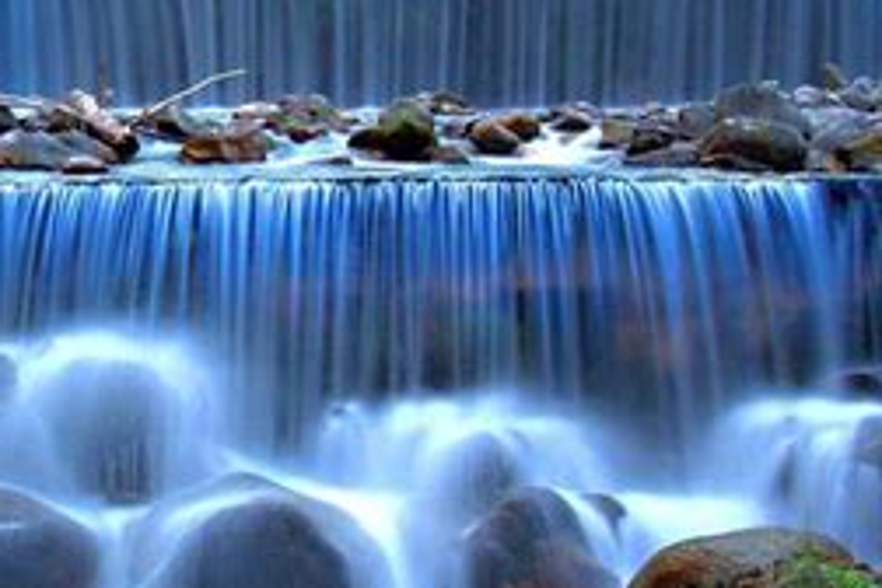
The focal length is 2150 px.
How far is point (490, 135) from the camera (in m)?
12.758
